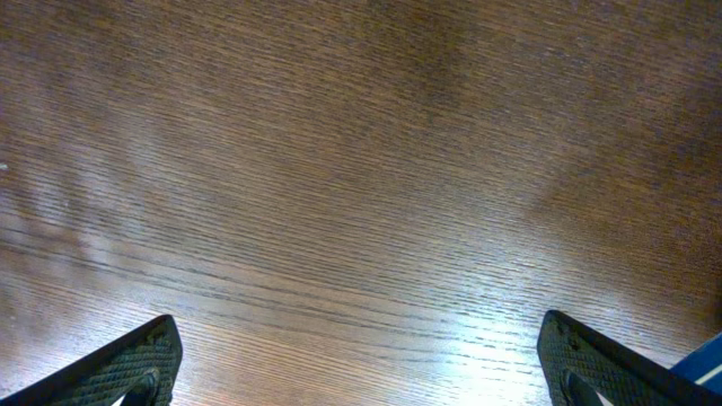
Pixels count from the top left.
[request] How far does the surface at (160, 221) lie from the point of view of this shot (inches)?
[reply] 6.2 inches
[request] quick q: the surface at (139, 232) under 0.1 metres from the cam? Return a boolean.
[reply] false
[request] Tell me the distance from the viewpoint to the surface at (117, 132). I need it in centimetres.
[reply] 14.3 centimetres
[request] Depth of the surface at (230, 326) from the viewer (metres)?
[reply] 0.175 metres
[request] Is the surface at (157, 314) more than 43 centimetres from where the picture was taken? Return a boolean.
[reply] false
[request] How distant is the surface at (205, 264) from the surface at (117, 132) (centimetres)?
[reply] 6.4 centimetres
